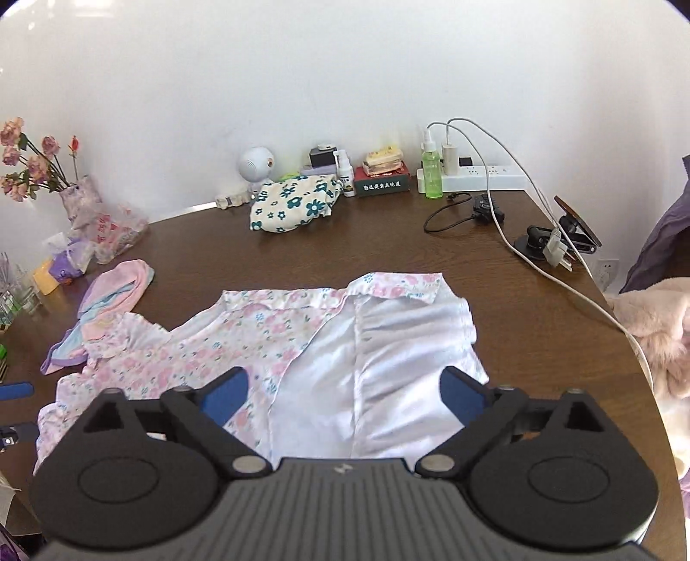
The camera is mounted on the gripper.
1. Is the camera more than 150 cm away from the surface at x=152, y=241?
nope
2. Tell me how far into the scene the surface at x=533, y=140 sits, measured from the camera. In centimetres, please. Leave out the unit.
56.2
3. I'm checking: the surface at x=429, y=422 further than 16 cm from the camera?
yep
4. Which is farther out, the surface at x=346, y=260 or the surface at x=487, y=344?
surface at x=346, y=260
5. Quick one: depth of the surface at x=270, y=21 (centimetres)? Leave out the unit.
48.3
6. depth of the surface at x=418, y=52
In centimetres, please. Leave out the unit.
49.7
